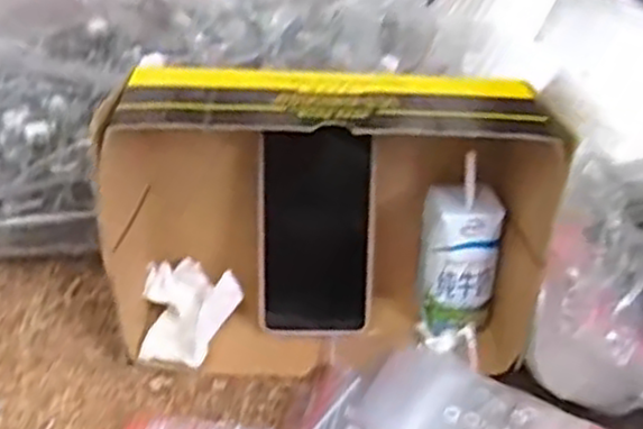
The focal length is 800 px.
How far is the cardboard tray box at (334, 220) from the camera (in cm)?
54.5
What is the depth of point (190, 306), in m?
0.538
